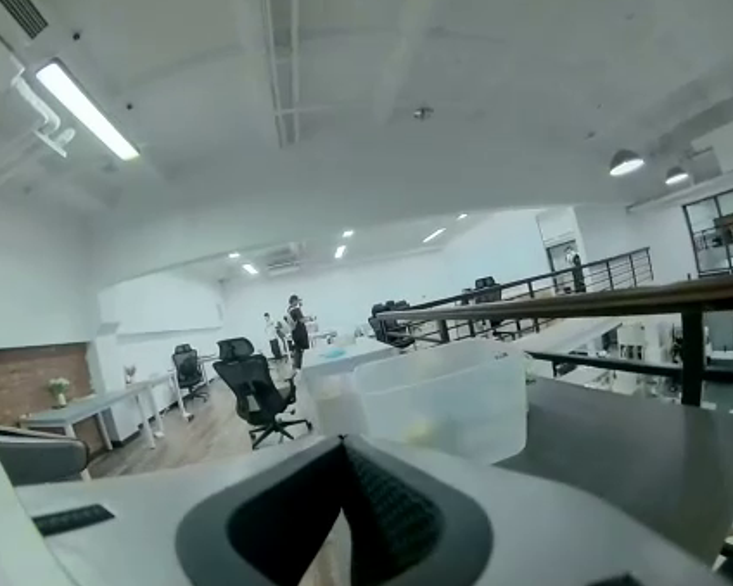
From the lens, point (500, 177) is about 3.3 m away.
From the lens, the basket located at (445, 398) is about 0.5 m away.
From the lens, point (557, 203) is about 3.6 m away.
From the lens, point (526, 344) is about 3.3 m away.
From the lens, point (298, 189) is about 2.8 m away.
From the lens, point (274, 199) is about 2.7 m away.
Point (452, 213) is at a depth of 3.1 m.
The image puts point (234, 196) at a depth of 2.6 m.
